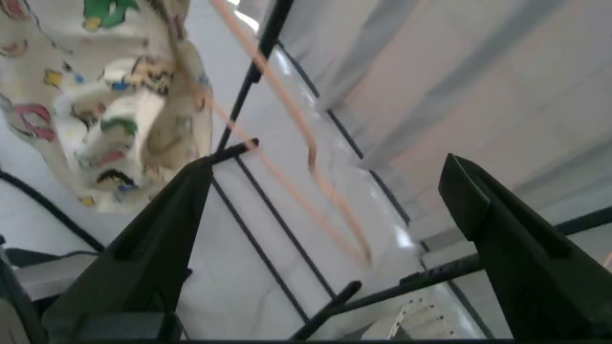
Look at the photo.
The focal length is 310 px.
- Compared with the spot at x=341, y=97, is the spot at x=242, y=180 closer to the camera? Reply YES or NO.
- YES.
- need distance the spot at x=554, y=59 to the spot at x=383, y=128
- Around 0.67 meters.
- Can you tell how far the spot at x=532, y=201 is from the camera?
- Around 1.09 meters.
